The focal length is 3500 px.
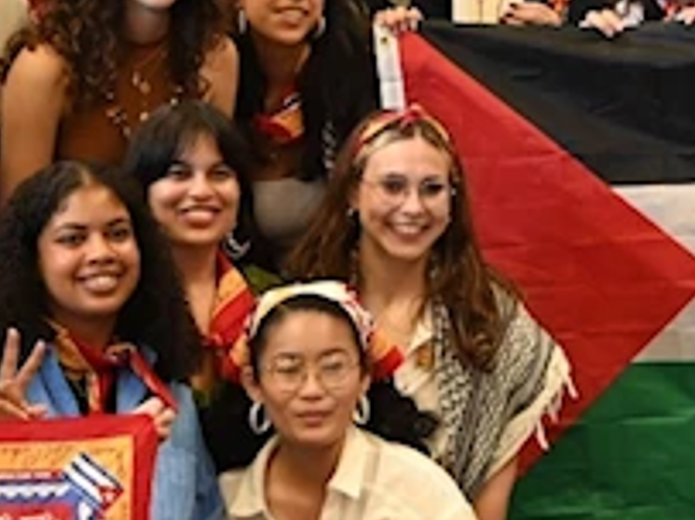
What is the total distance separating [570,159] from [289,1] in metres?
0.64

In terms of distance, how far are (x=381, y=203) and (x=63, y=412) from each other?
749 mm

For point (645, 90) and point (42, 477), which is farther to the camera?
point (645, 90)

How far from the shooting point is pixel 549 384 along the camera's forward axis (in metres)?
6.55

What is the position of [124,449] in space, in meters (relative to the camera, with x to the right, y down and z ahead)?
(-0.36, 0.31, 5.73)

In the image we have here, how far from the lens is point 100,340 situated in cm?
617

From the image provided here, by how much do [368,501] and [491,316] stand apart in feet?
1.62

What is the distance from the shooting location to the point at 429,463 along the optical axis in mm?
6226

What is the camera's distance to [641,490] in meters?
6.72

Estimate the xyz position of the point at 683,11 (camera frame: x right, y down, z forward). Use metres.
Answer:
(0.67, -0.49, 6.94)

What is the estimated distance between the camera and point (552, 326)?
6702 millimetres

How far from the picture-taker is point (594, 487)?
6.72 meters

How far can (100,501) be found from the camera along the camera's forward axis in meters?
5.70

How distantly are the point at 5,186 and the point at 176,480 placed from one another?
31.3 inches

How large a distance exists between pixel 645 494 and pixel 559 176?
63 centimetres

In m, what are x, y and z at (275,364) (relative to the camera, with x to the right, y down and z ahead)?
(-0.12, 0.18, 6.09)

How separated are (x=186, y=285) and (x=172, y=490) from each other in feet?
1.60

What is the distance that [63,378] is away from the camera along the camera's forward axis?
6.10 m

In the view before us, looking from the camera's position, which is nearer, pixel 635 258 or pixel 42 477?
pixel 42 477

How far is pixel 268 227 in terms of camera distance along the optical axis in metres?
6.76
